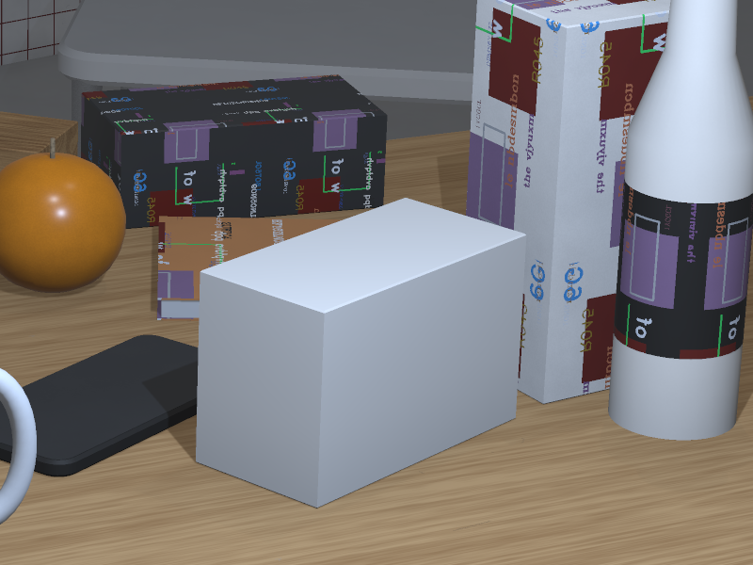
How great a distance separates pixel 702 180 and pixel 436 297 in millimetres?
131

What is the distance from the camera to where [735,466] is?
1.48m

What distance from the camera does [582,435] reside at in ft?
4.94

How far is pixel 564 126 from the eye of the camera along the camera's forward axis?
1491 millimetres

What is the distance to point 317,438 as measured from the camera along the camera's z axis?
1405mm

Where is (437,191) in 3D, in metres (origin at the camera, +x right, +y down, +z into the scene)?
(0.034, -0.051, 1.826)

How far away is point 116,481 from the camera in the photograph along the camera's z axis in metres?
1.44

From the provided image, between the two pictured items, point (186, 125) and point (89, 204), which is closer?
point (89, 204)

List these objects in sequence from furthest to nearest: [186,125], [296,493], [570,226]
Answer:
[186,125] → [570,226] → [296,493]

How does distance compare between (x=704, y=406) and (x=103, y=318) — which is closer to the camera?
(x=704, y=406)

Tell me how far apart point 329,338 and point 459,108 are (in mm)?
3029

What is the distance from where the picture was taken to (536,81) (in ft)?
4.92

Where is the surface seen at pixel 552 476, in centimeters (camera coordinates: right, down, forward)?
(7.8, 8.6, 146.0)

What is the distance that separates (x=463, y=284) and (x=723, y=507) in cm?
15.1

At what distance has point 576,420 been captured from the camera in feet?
4.99

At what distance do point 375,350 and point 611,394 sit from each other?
0.15 metres

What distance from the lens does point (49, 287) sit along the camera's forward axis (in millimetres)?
1632

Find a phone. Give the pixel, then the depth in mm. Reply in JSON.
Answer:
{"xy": [107, 403], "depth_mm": 1497}
